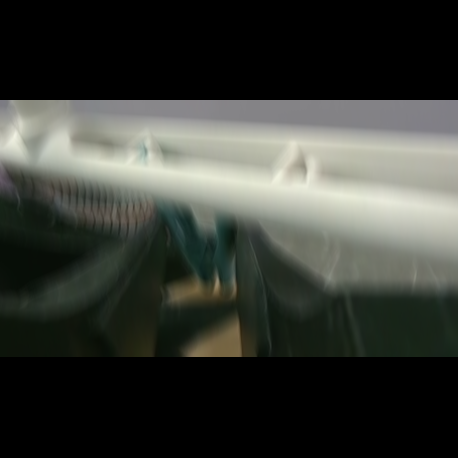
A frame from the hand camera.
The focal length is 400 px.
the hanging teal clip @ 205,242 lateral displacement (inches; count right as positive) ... 0.1
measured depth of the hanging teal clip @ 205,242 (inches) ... 5.6
